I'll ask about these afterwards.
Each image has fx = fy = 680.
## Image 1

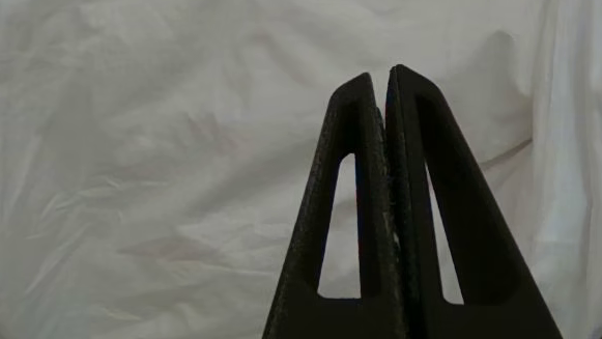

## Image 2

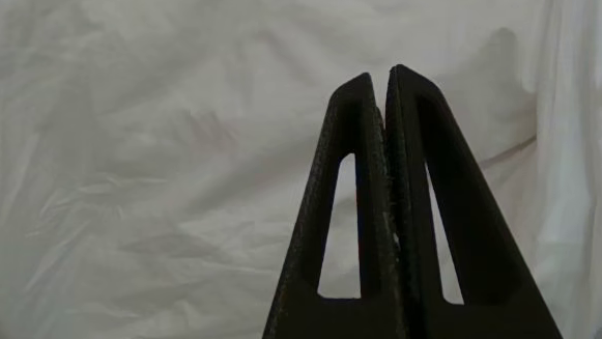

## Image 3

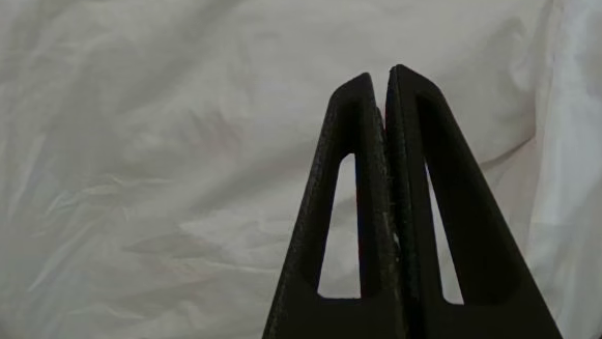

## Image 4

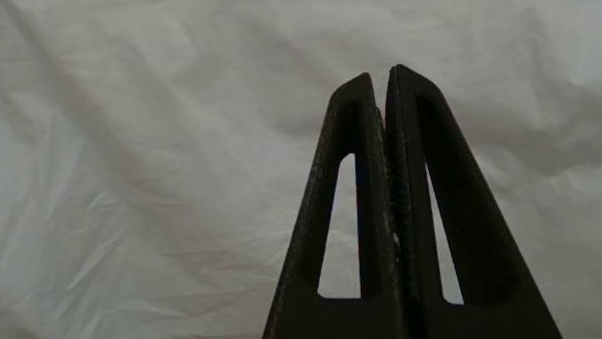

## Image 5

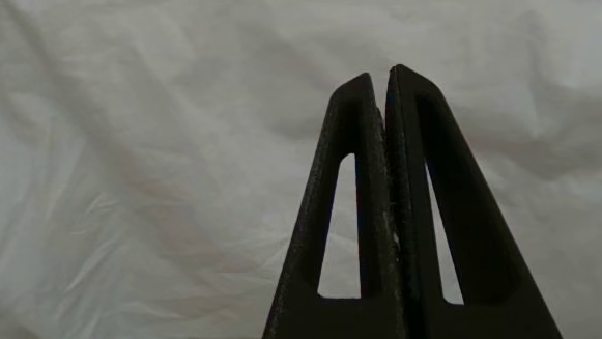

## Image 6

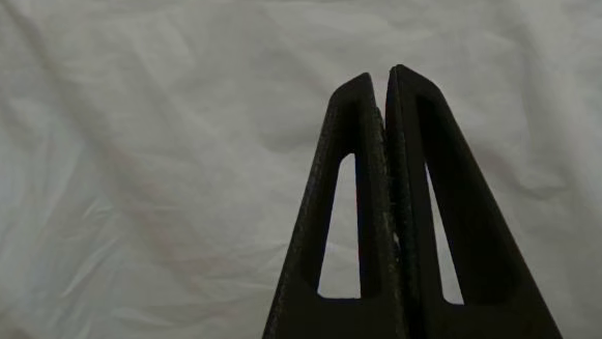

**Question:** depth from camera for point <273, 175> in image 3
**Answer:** approx. 16.6 inches

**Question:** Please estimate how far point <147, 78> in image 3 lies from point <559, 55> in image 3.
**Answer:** approx. 9.9 inches

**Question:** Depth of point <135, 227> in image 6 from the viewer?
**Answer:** approx. 18.7 inches

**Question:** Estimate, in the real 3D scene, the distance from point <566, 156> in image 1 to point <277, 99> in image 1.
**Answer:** approx. 6.8 inches

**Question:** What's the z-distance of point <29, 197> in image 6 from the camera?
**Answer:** approx. 18.9 inches

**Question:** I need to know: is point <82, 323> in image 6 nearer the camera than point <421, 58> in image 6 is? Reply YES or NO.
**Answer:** NO

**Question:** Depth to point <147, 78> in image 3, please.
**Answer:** approx. 17.0 inches

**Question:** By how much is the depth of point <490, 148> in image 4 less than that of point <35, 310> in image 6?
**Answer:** 3.4 inches

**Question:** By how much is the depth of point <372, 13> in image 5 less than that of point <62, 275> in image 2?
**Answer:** 3.3 inches

